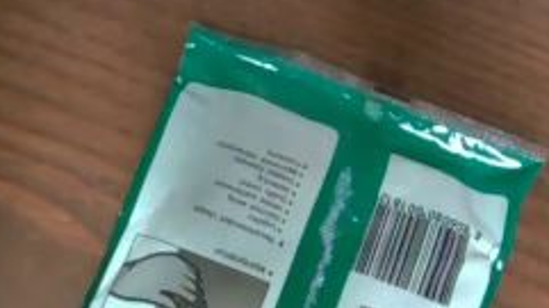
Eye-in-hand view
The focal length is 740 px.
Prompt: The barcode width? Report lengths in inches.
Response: about 1.4 in

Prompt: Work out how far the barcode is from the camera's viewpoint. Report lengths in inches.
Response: about 10.3 in

